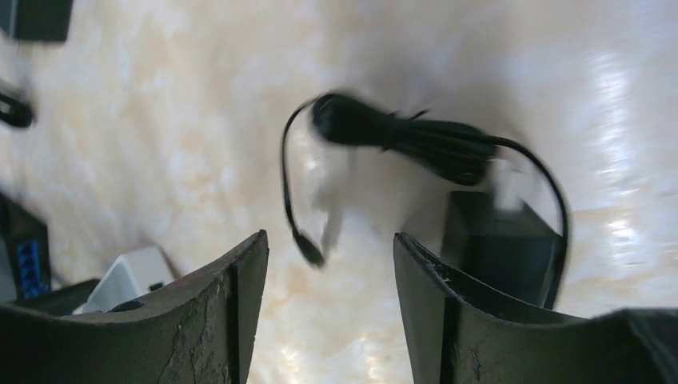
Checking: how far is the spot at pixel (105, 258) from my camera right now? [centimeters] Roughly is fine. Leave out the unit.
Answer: 26
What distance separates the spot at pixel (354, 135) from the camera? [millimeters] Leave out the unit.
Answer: 129
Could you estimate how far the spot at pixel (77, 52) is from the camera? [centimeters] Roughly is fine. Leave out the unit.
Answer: 19
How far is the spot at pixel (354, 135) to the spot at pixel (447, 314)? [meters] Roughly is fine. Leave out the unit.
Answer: 0.07
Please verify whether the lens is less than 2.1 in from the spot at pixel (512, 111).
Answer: no
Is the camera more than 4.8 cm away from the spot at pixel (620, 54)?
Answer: yes
